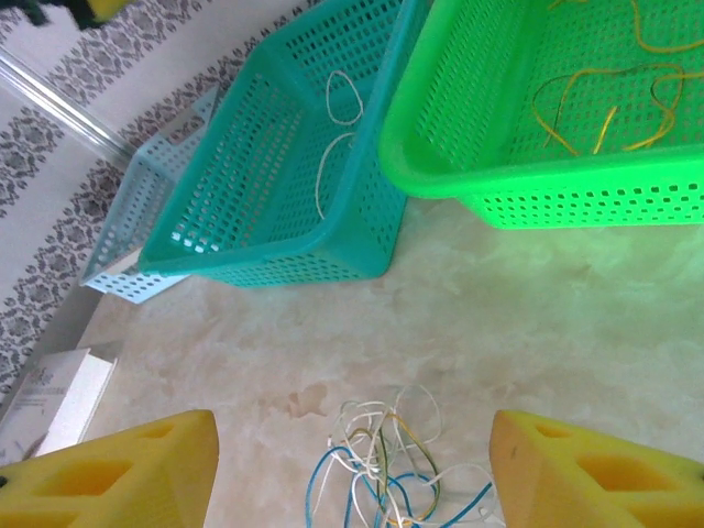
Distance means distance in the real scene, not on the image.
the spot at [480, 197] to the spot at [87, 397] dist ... 52.6 centimetres
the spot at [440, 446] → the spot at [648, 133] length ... 24.3 centimetres
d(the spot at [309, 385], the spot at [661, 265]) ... 25.5 centimetres
